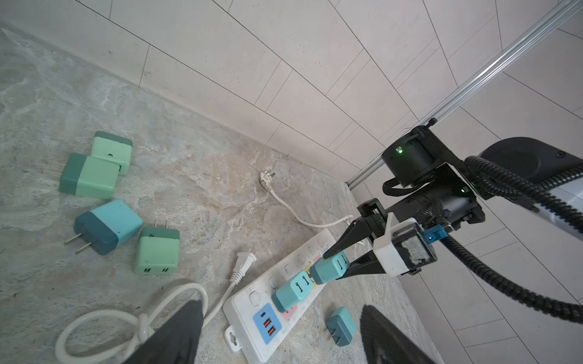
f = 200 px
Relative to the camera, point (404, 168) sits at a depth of 30.5 centimeters.
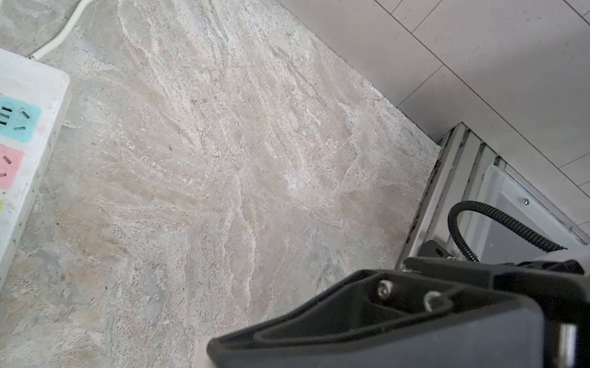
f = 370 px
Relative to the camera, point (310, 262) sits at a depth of 39.7 centimeters.
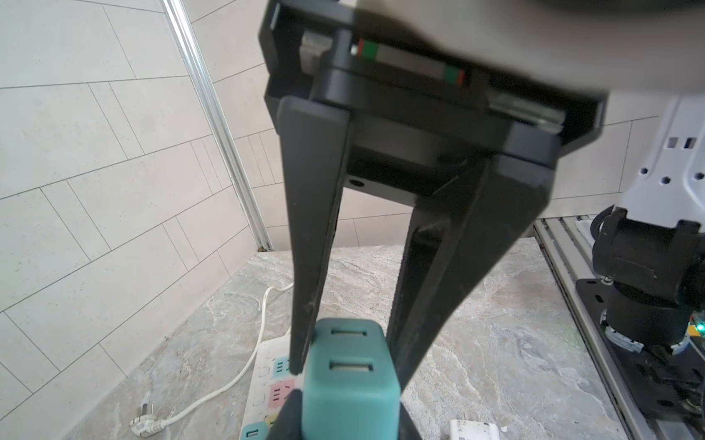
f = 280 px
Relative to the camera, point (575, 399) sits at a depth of 29.4 centimeters.
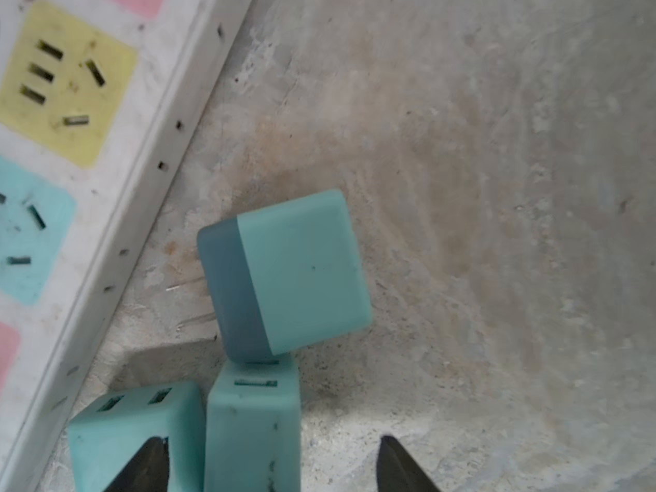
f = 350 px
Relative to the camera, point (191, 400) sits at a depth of 11.6 centimeters.
